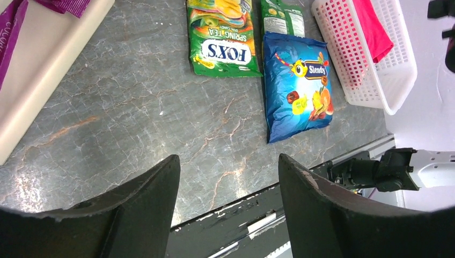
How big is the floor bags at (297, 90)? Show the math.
Real size ≈ 18.8 cm
Edges: (294, 36), (300, 132)
Apparent size = √((300 - 294)² + (132 - 36)²) = 96 px
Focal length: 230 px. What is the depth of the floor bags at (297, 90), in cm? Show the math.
Depth = focal length · real size / apparent size = 230 · 18.8 / 96 = 45.0 cm
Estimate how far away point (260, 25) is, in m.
0.455
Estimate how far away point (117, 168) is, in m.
0.291
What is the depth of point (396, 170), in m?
0.474
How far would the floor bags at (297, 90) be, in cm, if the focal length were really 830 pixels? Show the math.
Depth = focal length · real size / apparent size = 830 · 18.8 / 96 = 162.5 cm
